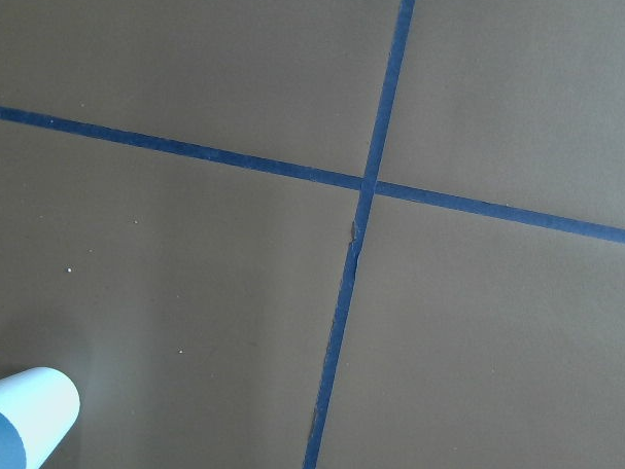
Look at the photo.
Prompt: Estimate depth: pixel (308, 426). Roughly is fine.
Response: 38 cm, roughly.

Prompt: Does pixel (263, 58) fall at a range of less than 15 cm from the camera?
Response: No.

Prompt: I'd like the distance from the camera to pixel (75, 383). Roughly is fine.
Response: Close to 38 cm.

